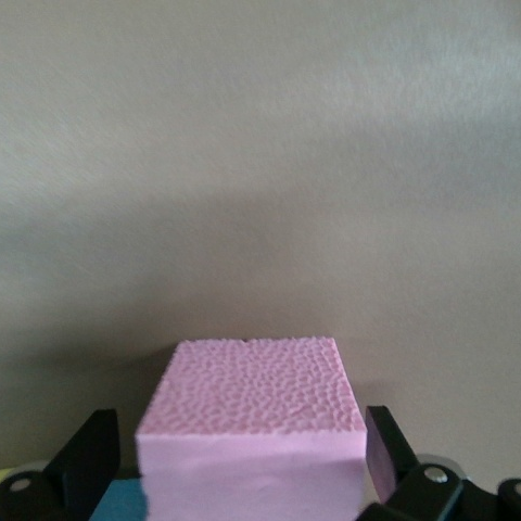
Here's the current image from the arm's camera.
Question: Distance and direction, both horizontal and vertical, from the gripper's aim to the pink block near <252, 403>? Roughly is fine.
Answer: Shift 5mm right and 24mm up.

